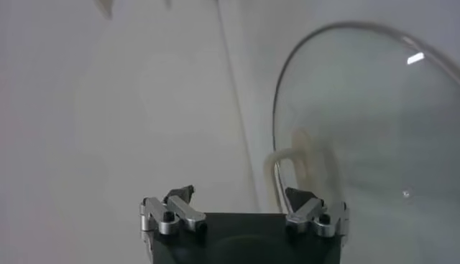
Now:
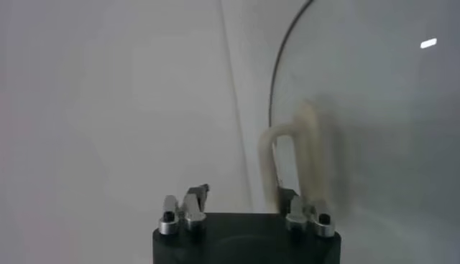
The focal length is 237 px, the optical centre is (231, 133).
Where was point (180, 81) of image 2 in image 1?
[190, 103]
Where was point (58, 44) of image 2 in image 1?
[80, 77]
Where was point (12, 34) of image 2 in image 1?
[41, 71]
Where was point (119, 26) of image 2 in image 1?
[133, 57]
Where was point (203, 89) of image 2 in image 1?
[210, 109]
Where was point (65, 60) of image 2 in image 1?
[86, 91]
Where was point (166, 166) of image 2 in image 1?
[180, 181]
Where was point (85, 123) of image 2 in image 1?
[105, 146]
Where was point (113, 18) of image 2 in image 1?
[127, 50]
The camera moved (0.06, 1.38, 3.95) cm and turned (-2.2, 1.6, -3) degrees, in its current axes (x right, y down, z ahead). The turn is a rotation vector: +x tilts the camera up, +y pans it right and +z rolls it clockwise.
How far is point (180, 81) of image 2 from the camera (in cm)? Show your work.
Same point in image 1: (190, 103)
Lens distortion: small
With the camera's turn undone = (190, 103) rotated by (2.2, -1.6, 3) degrees = (185, 91)
Disparity in y = 91 - 81 = 10 px
Pixels from centre = 91 - 133 = -42 px
Depth = (focal length * move down - pixels from centre * move ahead) / disparity = (237 * 1.38 - (-42) * 3.95) / 10 = (327.06 - (-165.9)) / 10 = 492.96 / 10 = 49.3 cm
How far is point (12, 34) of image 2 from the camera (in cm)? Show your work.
Same point in image 1: (41, 71)
Lens distortion: small
With the camera's turn undone = (41, 71) rotated by (2.2, -1.6, 3) degrees = (31, 49)
Disparity in x = 31 - 12 = 19 px
Pixels from centre = 31 - 231 = -200 px
Depth = (focal length * move right - pixels from centre * move ahead) / disparity = (237 * 0.06 - (-200) * 3.95) / 19 = (14.22 - (-790)) / 19 = 804.22 / 19 = 42.3 cm
